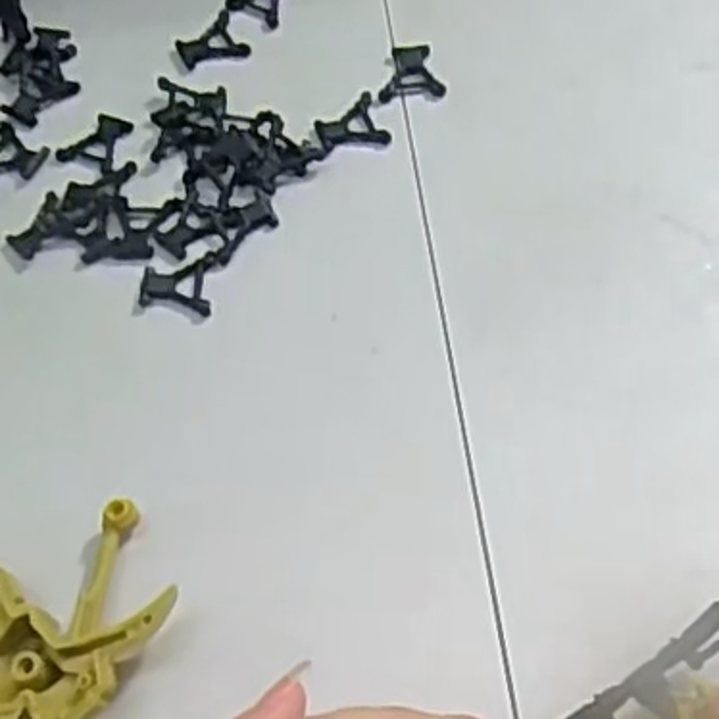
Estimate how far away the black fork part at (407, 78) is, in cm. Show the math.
Opposite edges: (379, 91), (446, 91)
Physical span ≈ 2.1 cm
Span in pixels = 446 − 379 = 67 px
Focal length ≈ 1070 px
Depth = focal length × physical span / span in pixels = 1070 × 2.1 / 67 = 33.5 cm
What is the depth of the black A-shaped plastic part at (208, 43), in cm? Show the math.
Opposite edges: (175, 50), (230, 19)
Physical span ≈ 2.1 cm
Span in pixels = √((230 − 175)² + (50 − 19)²) = 63 px
Depth = focal length × physical span / span in pixels = 1070 × 2.1 / 63 = 35.7 cm
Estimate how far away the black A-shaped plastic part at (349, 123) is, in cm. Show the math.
Opposite edges: (313, 129), (372, 101)
Physical span ≈ 2.0 cm
Span in pixels = √((372 − 313)² + (129 − 101)²) = 65 px
Depth = focal length × physical span / span in pixels = 1070 × 2.0 / 65 = 32.9 cm
